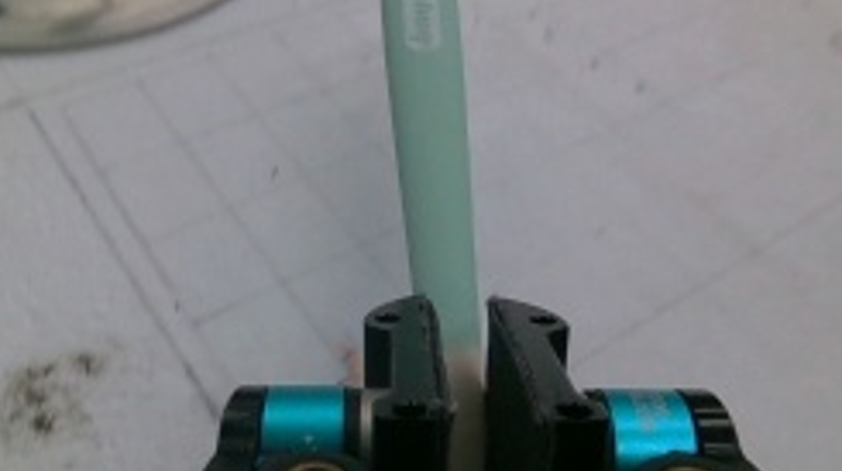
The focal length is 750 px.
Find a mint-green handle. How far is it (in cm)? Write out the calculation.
Location: (421, 1)
Opposite edges: (396, 137), (465, 130)
Apparent size = sqrt((465 - 396)^2 + (137 - 130)^2) = 69 px
Physical size ≈ 1.2 cm
Depth = focal length * physical size / apparent size = 750 * 1.2 / 69 = 13.0 cm
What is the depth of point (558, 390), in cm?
8.2
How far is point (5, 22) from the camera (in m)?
0.190
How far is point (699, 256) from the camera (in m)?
0.173
